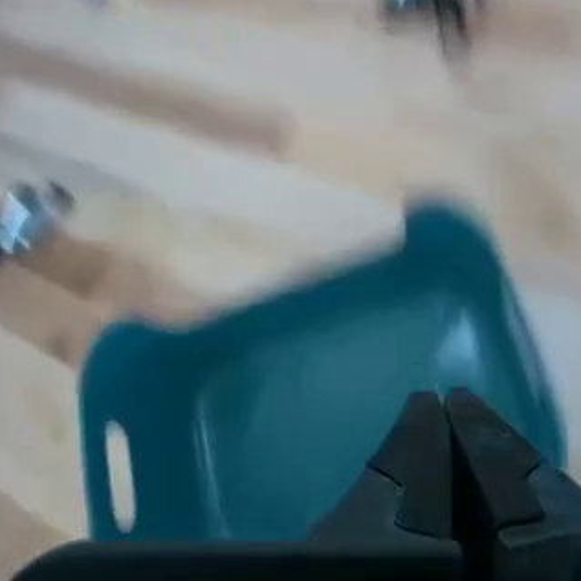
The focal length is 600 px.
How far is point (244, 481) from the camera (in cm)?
32.8
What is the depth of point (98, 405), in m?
0.286
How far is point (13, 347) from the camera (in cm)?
40.5
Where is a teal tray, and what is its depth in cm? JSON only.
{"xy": [252, 398], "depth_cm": 33.9}
